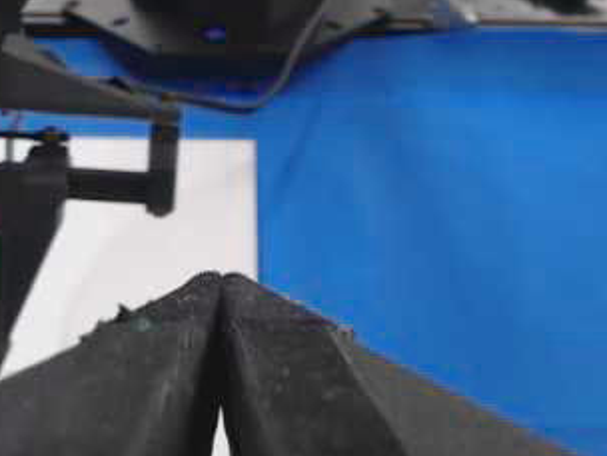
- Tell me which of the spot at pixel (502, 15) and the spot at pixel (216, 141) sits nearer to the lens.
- The spot at pixel (216, 141).
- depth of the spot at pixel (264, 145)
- 67.1 cm.
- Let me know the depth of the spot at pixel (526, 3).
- 81.6 cm.
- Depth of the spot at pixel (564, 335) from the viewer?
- 55.5 cm.
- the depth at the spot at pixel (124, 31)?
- 74.2 cm.
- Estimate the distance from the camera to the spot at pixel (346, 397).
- 7.8 cm.
